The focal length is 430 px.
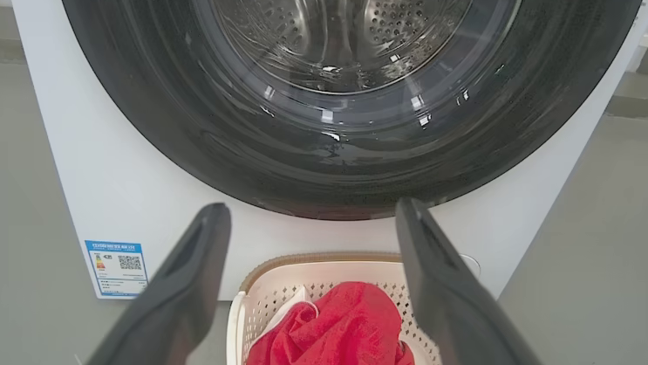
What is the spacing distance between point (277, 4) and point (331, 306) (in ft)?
1.110

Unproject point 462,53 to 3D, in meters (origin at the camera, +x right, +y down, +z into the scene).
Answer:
(0.145, -0.134, 0.435)

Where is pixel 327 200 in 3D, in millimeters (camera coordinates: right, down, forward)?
(4, 21, 487)

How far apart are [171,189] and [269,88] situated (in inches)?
6.66

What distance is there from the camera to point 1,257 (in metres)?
0.615

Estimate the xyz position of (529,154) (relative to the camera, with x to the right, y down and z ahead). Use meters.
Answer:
(0.224, -0.030, 0.455)

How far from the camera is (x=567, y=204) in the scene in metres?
1.066

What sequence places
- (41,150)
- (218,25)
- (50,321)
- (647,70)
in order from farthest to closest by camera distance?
(647,70) > (41,150) > (50,321) > (218,25)

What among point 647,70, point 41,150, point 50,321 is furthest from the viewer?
point 647,70

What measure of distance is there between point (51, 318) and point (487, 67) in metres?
0.628

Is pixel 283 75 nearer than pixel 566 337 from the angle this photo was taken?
Yes

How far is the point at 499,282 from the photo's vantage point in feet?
1.948

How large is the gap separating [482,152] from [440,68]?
0.338 feet

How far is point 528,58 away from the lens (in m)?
0.416

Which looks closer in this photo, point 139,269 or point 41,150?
point 139,269

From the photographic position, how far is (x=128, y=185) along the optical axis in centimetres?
48.6

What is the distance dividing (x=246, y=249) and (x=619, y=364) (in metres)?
0.667

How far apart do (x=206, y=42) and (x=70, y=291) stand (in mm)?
434

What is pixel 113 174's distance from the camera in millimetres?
474

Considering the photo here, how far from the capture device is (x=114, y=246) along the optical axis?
21.15 inches

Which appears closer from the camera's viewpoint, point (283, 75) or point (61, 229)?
point (283, 75)

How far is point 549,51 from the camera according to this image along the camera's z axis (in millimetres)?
407

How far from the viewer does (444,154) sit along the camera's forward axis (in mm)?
469
